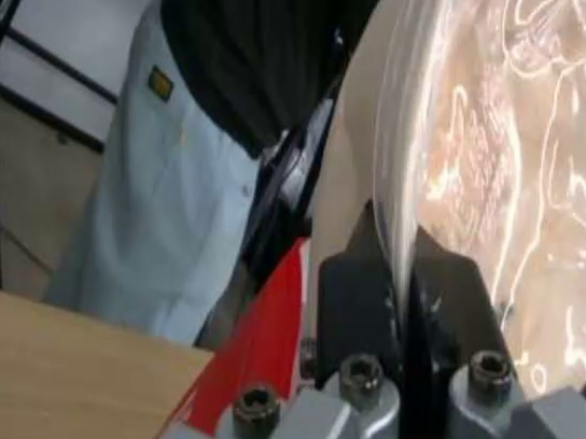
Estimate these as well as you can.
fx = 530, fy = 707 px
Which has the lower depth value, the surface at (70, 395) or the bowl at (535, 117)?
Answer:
The bowl at (535, 117) is closest.
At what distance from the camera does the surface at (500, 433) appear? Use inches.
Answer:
Estimated at 3.4 inches.
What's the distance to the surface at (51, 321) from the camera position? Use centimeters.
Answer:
56.3 centimeters from the camera.
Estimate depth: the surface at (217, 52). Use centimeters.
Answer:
95.6 centimeters, roughly.
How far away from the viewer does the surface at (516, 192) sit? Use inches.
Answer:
It's 6.9 inches away.
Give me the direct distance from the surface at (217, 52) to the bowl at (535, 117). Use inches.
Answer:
Roughly 32.8 inches in a straight line.
